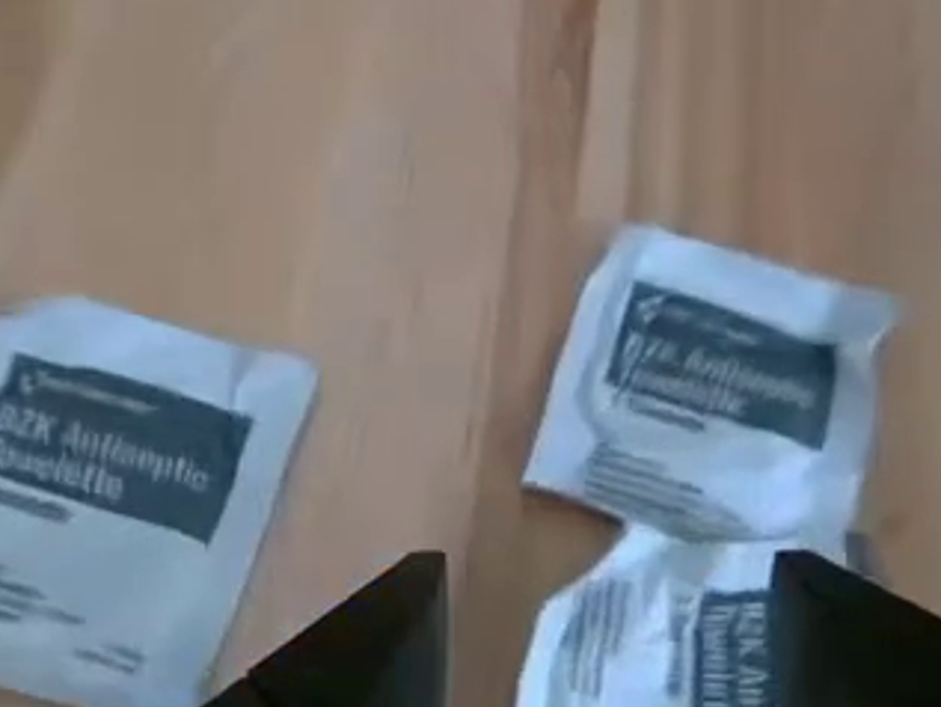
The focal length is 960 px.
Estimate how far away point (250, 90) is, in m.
0.169
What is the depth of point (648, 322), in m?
0.158
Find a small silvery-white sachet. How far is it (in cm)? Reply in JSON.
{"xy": [43, 568], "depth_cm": 13.0}
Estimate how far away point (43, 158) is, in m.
0.158
